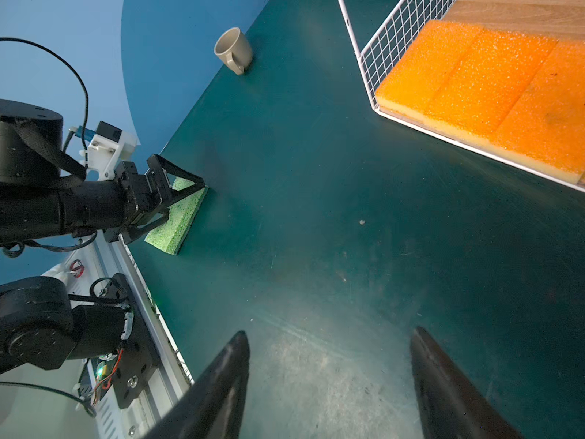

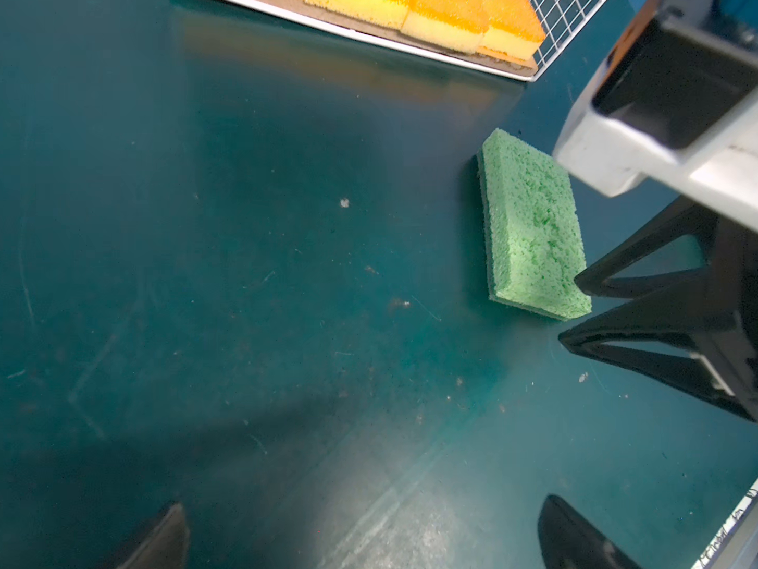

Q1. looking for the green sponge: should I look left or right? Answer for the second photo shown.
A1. Right

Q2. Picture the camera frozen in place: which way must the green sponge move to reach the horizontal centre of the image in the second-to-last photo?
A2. Right

